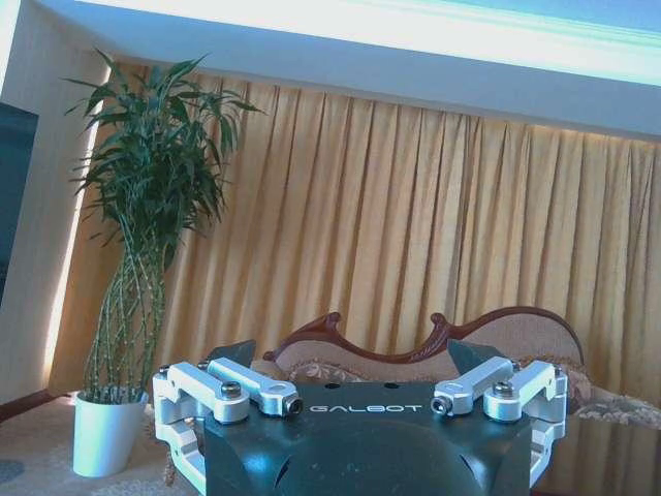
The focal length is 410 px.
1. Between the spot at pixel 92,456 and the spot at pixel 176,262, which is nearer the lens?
The spot at pixel 92,456
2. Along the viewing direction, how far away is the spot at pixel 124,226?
201 centimetres
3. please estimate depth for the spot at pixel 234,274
269 centimetres
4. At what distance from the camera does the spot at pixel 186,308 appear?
266 centimetres
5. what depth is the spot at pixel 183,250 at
264 centimetres
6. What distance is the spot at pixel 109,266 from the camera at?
262 centimetres
